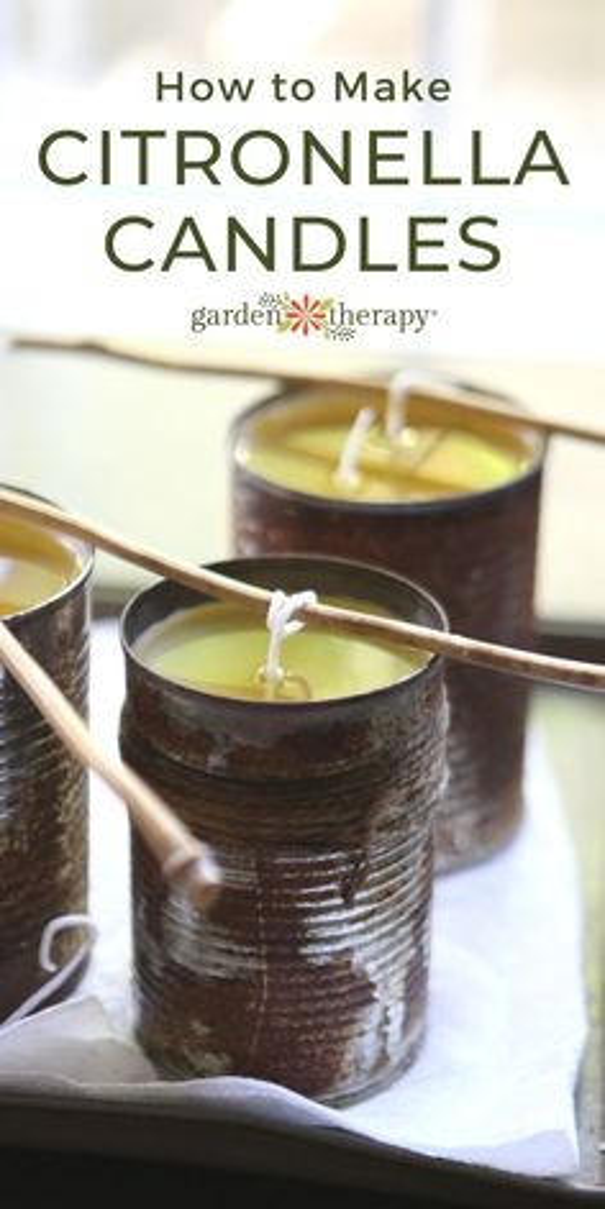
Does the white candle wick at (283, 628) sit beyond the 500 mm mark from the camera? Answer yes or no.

Yes

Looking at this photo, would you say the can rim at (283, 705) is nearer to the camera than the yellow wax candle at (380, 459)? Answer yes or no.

Yes

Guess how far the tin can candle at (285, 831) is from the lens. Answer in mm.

713

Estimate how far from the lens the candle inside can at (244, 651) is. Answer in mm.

755

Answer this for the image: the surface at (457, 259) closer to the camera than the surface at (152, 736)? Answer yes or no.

No

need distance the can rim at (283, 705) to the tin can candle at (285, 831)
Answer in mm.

30

